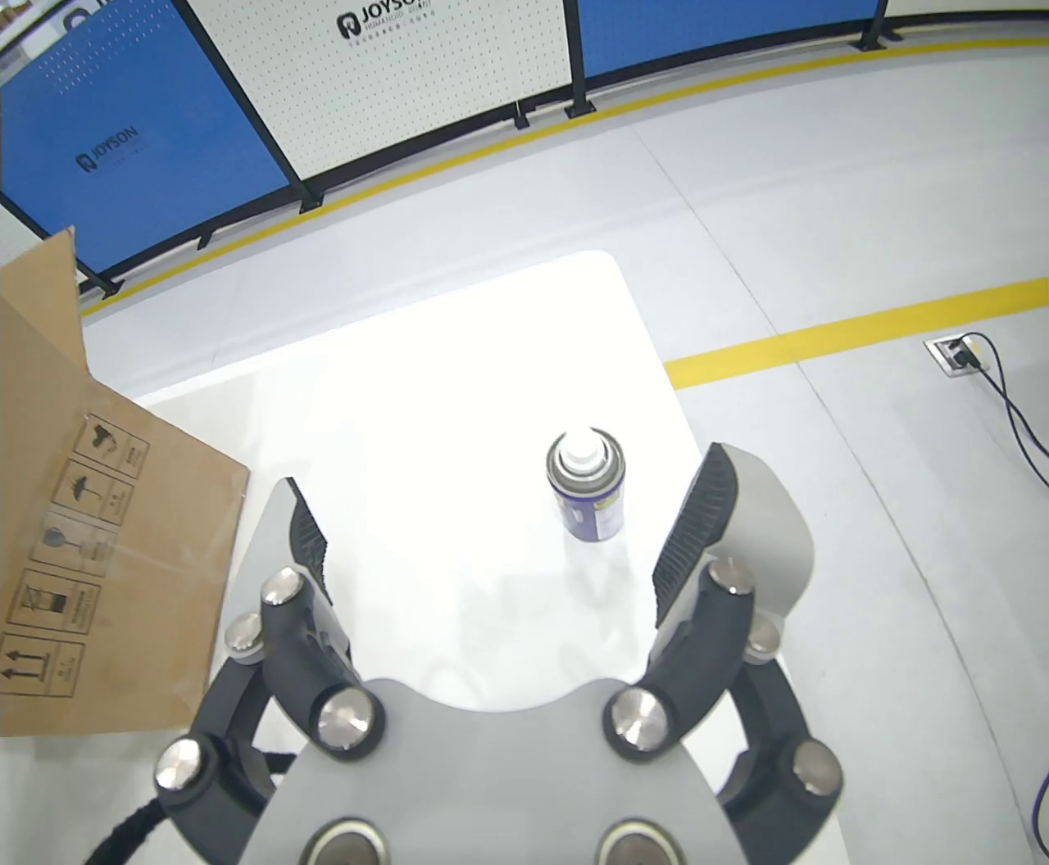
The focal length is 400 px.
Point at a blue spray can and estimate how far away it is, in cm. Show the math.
Location: (587, 492)
Edge pixels: (550, 484), (623, 484)
Size in pixels = 623 − 550 = 73 px
Actual size ≈ 4.1 cm
Depth = focal length × actual size ÷ size in pixels = 400 × 4.1 ÷ 73 = 22.5 cm
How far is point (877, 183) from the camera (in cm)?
119.4
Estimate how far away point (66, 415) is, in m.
0.267
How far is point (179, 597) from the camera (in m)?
0.322
